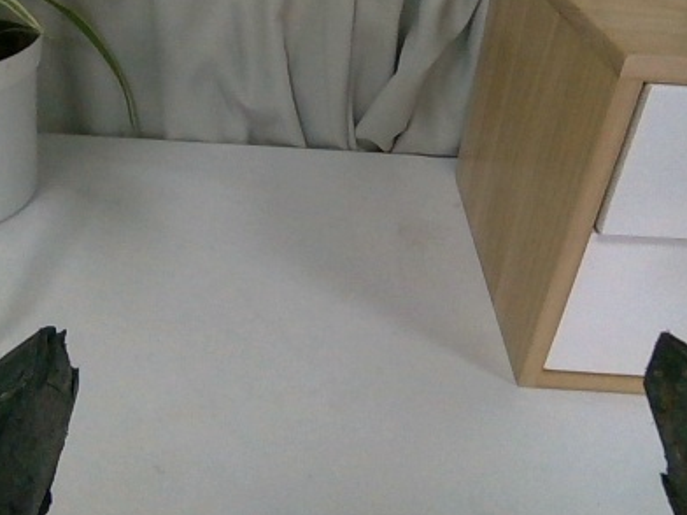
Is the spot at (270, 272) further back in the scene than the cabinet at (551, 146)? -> yep
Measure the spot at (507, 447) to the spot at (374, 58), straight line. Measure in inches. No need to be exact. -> 13 in
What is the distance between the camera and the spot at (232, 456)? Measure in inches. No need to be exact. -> 15 in
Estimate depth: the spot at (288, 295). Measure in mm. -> 488 mm
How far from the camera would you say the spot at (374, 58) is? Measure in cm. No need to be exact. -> 59 cm
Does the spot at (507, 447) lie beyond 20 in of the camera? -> nope
